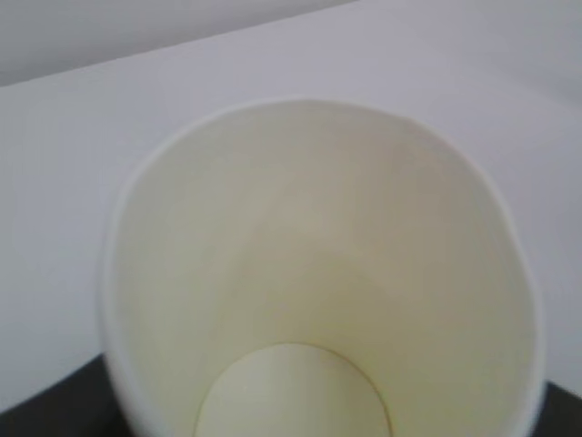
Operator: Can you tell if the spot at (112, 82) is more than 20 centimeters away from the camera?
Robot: yes
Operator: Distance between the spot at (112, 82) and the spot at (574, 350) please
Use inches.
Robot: about 11.9 inches
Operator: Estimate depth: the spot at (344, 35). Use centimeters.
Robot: about 39.4 centimeters
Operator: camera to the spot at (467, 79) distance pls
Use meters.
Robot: about 0.330 meters
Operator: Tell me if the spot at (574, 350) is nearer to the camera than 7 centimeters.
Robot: no
